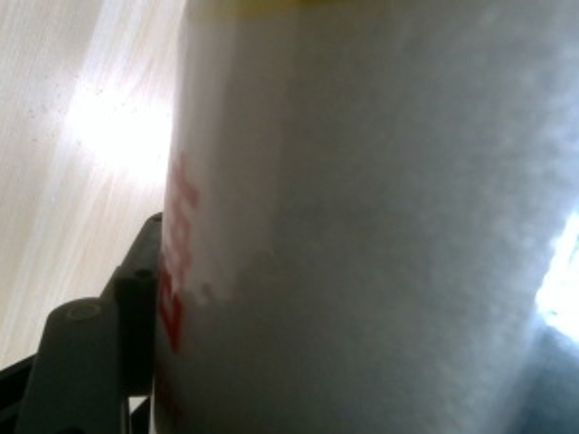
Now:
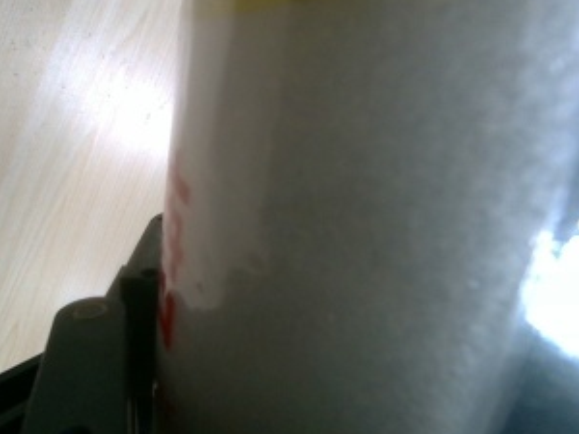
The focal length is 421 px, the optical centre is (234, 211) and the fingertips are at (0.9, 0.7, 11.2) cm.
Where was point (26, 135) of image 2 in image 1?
[46, 196]
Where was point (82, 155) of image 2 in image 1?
[99, 205]
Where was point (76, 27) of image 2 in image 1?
[88, 86]
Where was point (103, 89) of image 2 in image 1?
[116, 139]
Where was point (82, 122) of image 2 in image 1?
[97, 174]
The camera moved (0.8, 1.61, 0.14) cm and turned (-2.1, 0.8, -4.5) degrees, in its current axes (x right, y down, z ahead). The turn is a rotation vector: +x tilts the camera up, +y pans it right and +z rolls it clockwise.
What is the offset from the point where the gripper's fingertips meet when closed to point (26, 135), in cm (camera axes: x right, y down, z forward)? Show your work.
In image 1: (46, 196)
Lens distortion: small
Corrected for the turn = (46, 196) rotated by (2.1, -0.8, 4.5) degrees = (41, 165)
Parallax in y = 165 − 135 = 30 px
Pixels from centre = 165 − 211 = -46 px
Depth = (focal length × move down − pixels from centre × move ahead) ÷ parallax = (421 × 1.61 − (-46) × 0.14) ÷ 30 = (677.81 − (-6.44)) ÷ 30 = 684.25 ÷ 30 = 22.8 cm
Right of the camera ≈ -11.4 cm
Down from the camera ≈ -4.2 cm
Offset = (right, down, depth) − fingertips = (-11.4, -4.2, 22.8) − (0.9, 0.7, 11.2) = (-12.3, -4.9, 11.6) cm
If I closed now, would that point be between the fingertips? no
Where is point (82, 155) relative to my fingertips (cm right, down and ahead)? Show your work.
In image 1: (99, 205)
Lens distortion: small
Corrected for the turn = (99, 205) rotated by (2.1, -0.8, 4.5) degrees = (94, 179)
Parallax in y = 179 − 155 = 24 px
Pixels from centre = 179 − 211 = -32 px
Depth = (focal length × move down − pixels from centre × move ahead) ÷ parallax = (421 × 1.61 − (-32) × 0.14) ÷ 24 = (677.81 − (-4.48)) ÷ 24 = 682.29 ÷ 24 = 28.4 cm
Right of the camera = (x − centre x) × depth ÷ focal length = (82 − 234) × 28.4 ÷ 421 = -10.3 cm
Down from the camera = (y − centre y) × depth ÷ focal length = (155 − 211) × 28.4 ÷ 421 = -3.8 cm
Offset = (right, down, depth) − fingertips = (-10.3, -3.8, 28.4) − (0.9, 0.7, 11.2) = (-11.2, -4.5, 17.2) cm
If I closed now, would that point be between the fingertips? no
